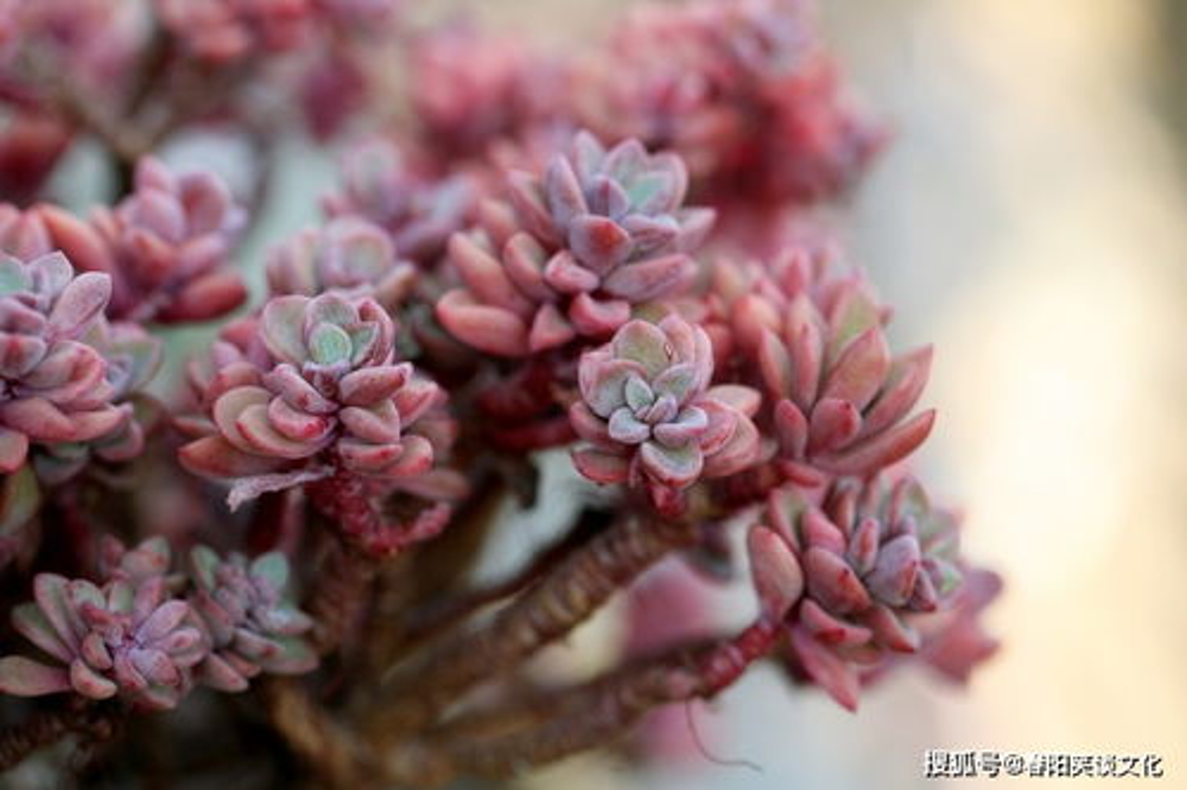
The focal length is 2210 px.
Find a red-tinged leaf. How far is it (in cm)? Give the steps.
Position in the image: (881, 448)
Edges: (824, 469), (933, 424)
Apparent size = sqrt((933 - 824)^2 + (469 - 424)^2) = 118 px
Physical size ≈ 1.4 cm
Distance from the camera = focal length * physical size / apparent size = 2210 * 1.4 / 118 = 26.2 cm
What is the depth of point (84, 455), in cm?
26.7
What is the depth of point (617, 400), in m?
0.254
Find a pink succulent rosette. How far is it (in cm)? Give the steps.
Position in the image: (574, 251)
Edges: (446, 327), (686, 184)
Apparent size = sqrt((686 - 446)^2 + (327 - 184)^2) = 279 px
Physical size ≈ 3.4 cm
Distance from the camera = focal length * physical size / apparent size = 2210 * 3.4 / 279 = 26.9 cm
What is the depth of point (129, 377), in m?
0.267
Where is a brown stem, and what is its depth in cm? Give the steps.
Position in the image: (612, 705)
Edges: (422, 757), (774, 638)
Apparent size = sqrt((774 - 422)^2 + (757 - 638)^2) = 372 px
Physical size ≈ 4.9 cm
Distance from the camera = focal length * physical size / apparent size = 2210 * 4.9 / 372 = 29.1 cm
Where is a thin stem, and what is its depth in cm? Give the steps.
Position in the image: (534, 617)
Edges: (384, 722), (688, 522)
Apparent size = sqrt((688 - 384)^2 + (722 - 522)^2) = 364 px
Physical size ≈ 4.7 cm
Distance from the camera = focal length * physical size / apparent size = 2210 * 4.7 / 364 = 28.5 cm
